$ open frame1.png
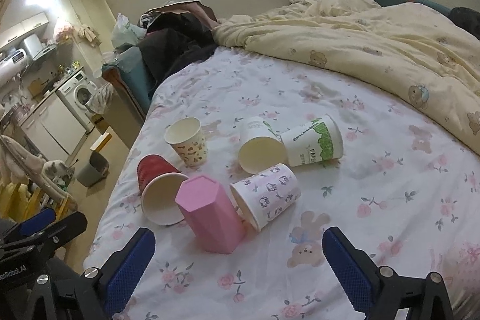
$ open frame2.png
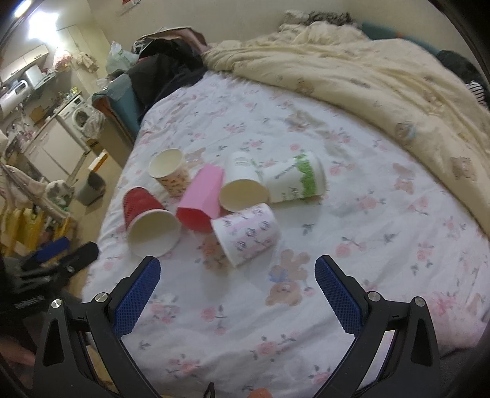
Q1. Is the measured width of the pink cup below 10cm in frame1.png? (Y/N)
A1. Y

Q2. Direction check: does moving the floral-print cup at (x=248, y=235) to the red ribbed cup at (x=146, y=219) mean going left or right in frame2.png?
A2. left

